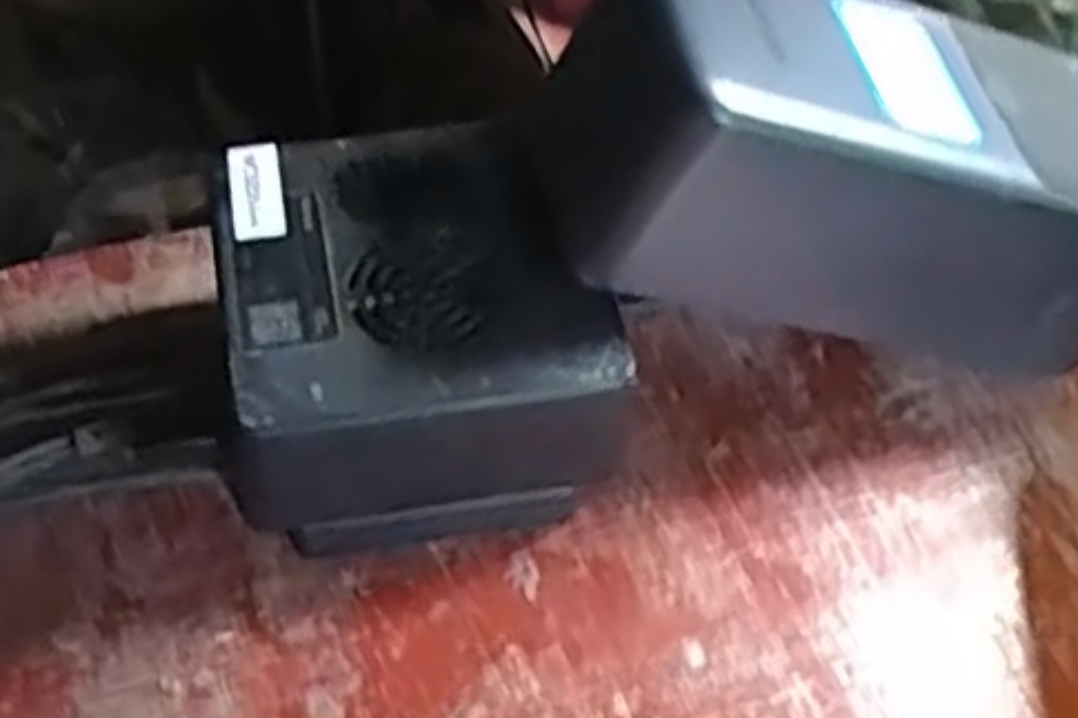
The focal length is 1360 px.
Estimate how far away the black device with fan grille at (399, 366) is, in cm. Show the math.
Edge pixels: (429, 127), (429, 540)
Physical size ≈ 8.6 cm
Size in pixels = 540 - 127 = 413 px
Distance = focal length * physical size / size in pixels = 1360 * 8.6 / 413 = 28.3 cm
